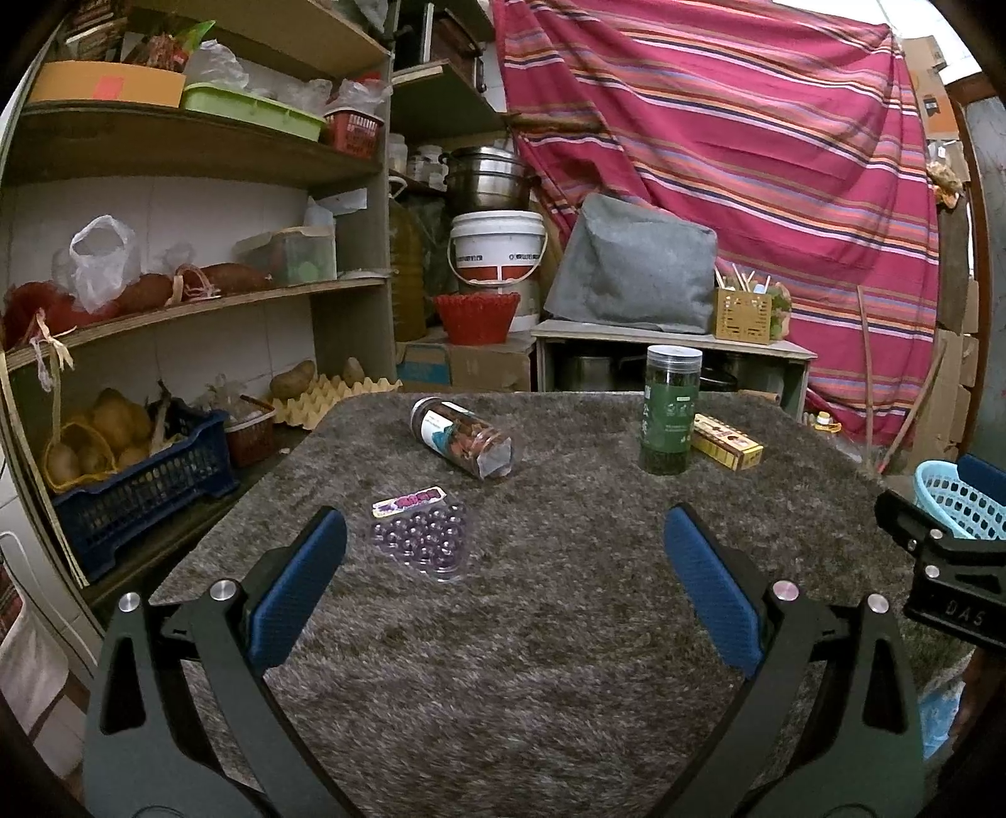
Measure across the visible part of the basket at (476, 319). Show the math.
True size ≈ 18.2 cm
Opposite edges: (443, 321), (513, 317)
Size in pixels = √((513 − 443)² + (321 − 317)²) = 70 px
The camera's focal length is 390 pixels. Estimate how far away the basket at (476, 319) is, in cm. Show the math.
Depth = focal length × true size ÷ size in pixels = 390 × 18.2 ÷ 70 = 101.4 cm
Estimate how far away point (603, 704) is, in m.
0.150
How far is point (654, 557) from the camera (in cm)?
26.3
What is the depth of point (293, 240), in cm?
64.1
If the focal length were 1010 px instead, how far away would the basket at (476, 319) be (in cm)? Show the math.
Depth = focal length × true size ÷ size in pixels = 1010 × 18.2 ÷ 70 = 262.6 cm
